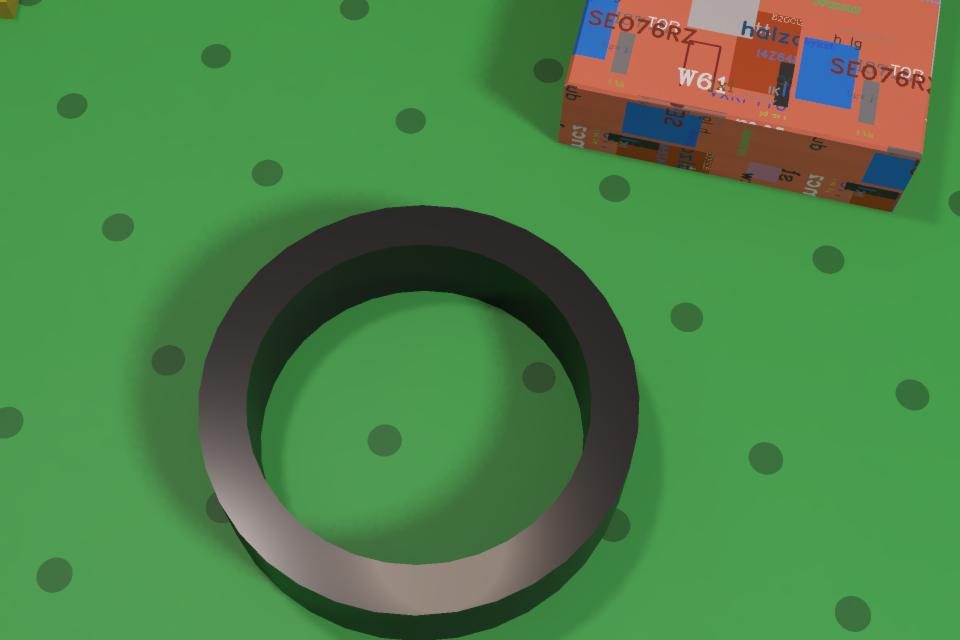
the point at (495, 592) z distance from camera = 28.6cm
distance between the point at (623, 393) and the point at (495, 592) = 5.3cm
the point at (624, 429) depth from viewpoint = 30.2cm
